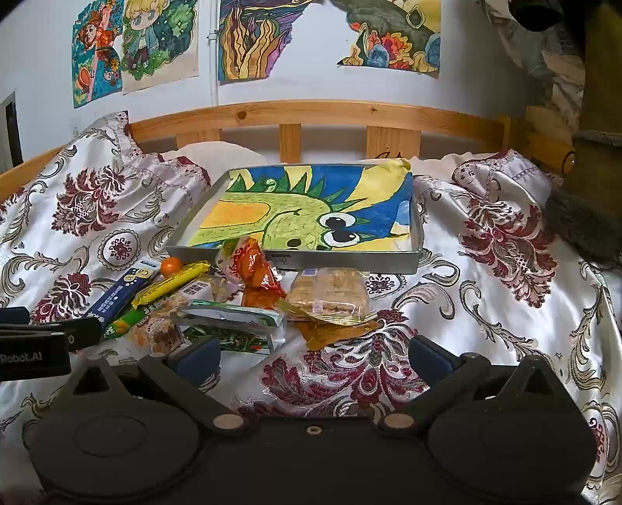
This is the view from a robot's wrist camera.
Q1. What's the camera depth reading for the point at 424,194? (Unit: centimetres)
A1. 43.7 centimetres.

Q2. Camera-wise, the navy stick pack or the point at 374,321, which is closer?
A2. The point at 374,321.

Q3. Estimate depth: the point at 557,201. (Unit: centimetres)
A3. 24.3 centimetres.

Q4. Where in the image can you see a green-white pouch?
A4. 233,326

